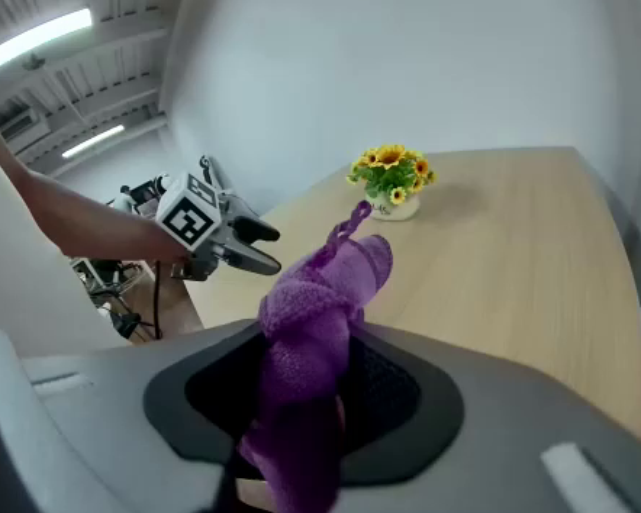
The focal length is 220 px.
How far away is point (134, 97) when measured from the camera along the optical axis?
7.219 ft

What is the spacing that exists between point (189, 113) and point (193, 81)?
22.37 inches

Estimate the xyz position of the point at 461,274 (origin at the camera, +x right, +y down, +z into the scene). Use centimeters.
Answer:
(21.6, 3.4, 31.0)

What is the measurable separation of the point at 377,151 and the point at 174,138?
4071 millimetres

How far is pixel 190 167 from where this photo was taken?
126.09 inches

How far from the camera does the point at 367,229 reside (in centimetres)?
50.4

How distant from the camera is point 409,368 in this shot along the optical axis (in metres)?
0.069

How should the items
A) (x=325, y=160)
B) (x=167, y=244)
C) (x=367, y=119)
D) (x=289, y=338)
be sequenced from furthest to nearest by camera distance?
1. (x=325, y=160)
2. (x=367, y=119)
3. (x=167, y=244)
4. (x=289, y=338)

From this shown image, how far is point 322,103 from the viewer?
0.969 meters

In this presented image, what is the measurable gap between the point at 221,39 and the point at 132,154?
12.067ft

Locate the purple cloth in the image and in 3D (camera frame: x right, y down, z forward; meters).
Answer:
(315, 315), at (-0.002, 0.025, 0.093)

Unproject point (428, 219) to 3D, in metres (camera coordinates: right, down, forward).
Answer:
(0.238, -0.075, 0.451)

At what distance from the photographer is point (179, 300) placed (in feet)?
6.394

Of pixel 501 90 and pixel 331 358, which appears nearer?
pixel 331 358

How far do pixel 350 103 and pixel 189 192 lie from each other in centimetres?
95.4

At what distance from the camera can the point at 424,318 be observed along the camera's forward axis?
11.12 inches

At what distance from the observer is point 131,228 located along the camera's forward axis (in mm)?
256

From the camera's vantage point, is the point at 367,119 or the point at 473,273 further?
the point at 367,119
